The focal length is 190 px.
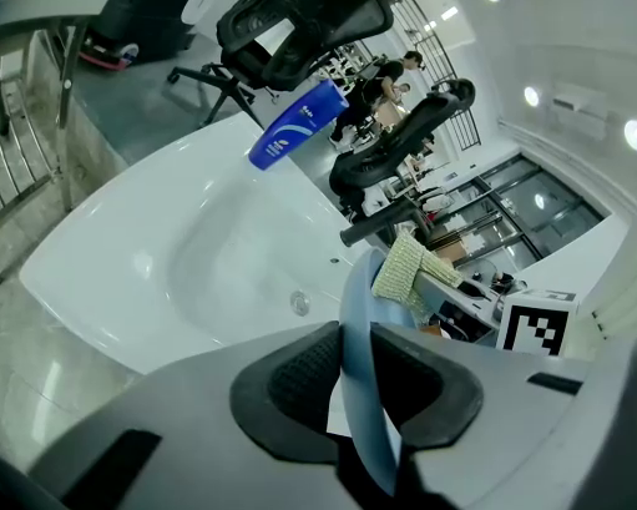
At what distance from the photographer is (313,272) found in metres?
0.434

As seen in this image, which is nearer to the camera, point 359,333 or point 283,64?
point 359,333

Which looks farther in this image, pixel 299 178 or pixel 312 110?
pixel 299 178

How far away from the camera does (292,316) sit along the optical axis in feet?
1.335

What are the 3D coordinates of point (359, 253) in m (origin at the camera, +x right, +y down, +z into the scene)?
(0.108, -0.002, 0.487)

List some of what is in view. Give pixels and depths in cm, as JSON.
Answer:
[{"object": "scrubber", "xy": [403, 268], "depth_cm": 22.6}, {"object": "plate", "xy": [355, 327], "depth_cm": 10.7}]

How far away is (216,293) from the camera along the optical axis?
0.969 ft

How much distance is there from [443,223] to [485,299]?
5246mm

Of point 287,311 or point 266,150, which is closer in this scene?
point 266,150

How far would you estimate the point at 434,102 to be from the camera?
22.61 inches

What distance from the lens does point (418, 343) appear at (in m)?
0.077

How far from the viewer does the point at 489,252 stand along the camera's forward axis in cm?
319.0

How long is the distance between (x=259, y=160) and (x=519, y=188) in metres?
6.065

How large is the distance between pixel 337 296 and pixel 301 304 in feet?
0.337

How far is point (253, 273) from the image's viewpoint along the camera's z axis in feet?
1.162

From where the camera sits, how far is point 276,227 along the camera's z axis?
0.357 m

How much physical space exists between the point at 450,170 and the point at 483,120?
75.38 inches

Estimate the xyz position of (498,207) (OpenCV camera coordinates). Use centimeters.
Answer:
(443.2, -108.5, 331.0)
